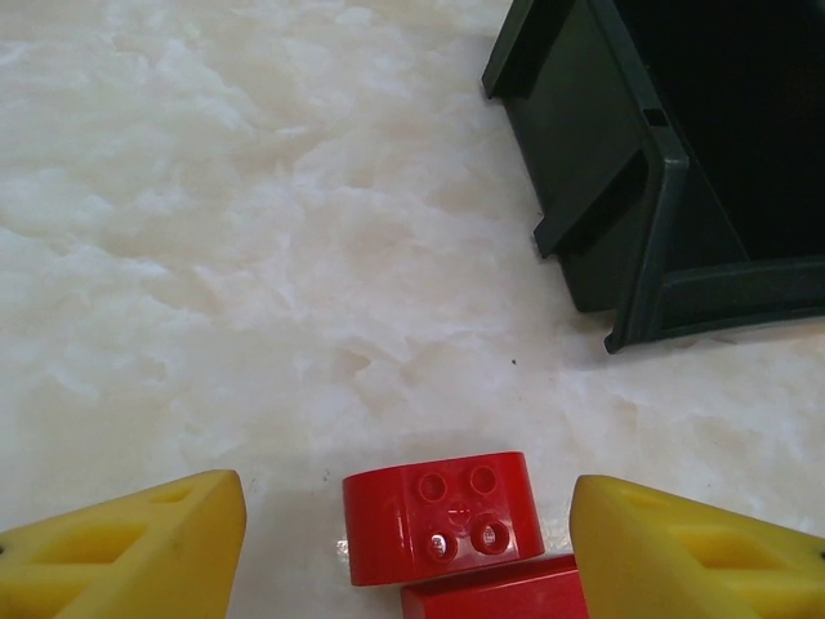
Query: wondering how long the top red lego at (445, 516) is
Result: 5.9 cm
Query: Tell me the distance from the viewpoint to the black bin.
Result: 16.4 cm
